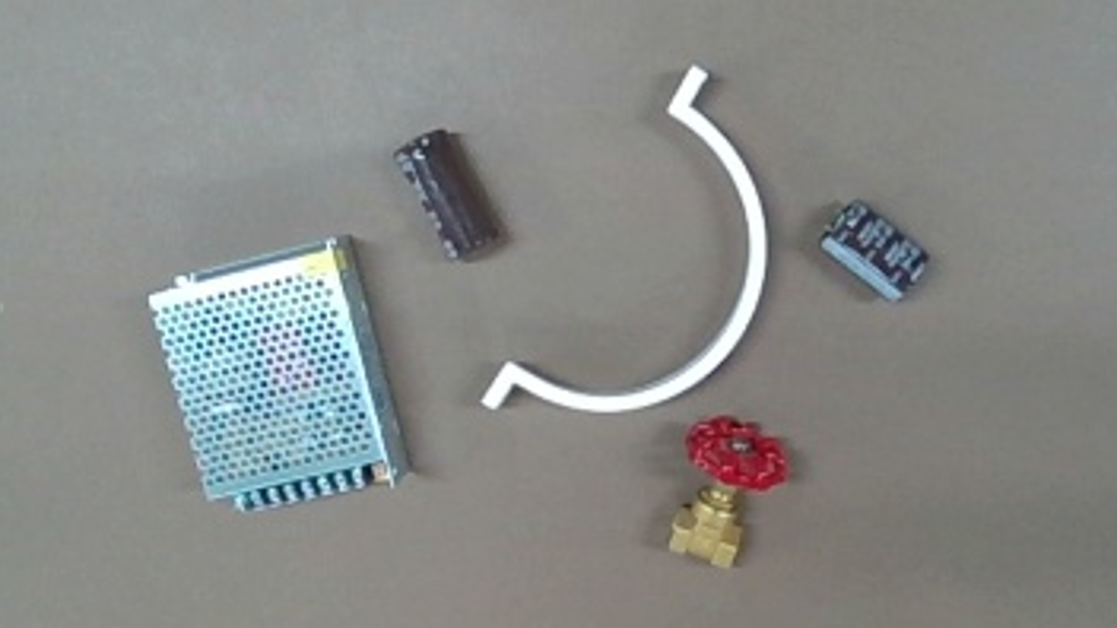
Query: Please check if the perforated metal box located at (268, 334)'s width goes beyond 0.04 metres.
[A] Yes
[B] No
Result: [A]
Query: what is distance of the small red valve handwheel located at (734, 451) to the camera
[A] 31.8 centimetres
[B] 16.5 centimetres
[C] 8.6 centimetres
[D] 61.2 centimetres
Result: [D]
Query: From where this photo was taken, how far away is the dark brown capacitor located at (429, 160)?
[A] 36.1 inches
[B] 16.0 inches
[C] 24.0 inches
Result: [C]
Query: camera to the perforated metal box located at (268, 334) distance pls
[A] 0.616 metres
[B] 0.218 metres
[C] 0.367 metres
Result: [A]
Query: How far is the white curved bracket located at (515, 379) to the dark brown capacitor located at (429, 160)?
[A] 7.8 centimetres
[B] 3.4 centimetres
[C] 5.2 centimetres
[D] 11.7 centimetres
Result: [D]
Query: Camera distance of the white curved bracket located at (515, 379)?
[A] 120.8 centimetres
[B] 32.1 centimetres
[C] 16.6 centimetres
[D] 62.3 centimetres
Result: [D]
